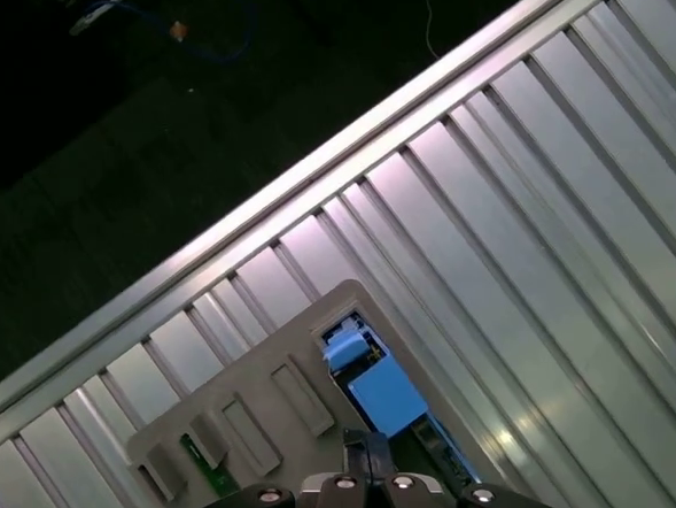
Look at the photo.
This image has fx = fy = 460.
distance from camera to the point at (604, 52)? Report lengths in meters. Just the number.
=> 0.345
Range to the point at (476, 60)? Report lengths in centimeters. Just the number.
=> 34.4
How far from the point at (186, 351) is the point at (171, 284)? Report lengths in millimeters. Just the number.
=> 51
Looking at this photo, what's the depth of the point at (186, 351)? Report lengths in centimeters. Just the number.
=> 33.0
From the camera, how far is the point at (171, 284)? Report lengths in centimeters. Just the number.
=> 33.7
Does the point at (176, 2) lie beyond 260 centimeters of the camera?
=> no
